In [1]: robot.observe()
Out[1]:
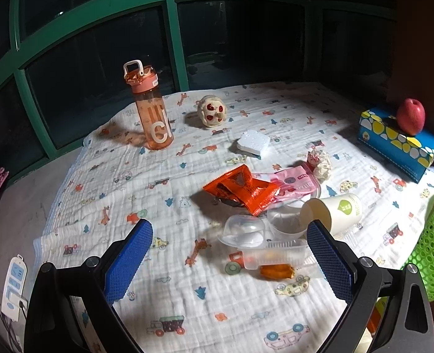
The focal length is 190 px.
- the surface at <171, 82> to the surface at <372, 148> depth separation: 24.0cm
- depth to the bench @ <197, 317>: 19.6cm
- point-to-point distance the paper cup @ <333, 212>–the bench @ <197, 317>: 21.9cm
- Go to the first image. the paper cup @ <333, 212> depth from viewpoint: 20.3cm
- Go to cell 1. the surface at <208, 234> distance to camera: 29.0cm
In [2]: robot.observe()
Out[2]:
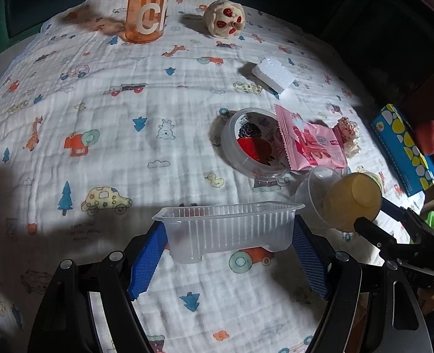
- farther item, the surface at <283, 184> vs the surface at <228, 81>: The surface at <228, 81>
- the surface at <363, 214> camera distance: 15.2cm
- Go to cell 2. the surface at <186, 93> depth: 22.4cm
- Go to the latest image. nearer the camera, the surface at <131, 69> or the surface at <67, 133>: The surface at <67, 133>
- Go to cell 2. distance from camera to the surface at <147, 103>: 20.2cm
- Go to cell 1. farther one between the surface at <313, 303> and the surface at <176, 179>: The surface at <176, 179>
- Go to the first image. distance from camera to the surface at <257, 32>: 57.1cm
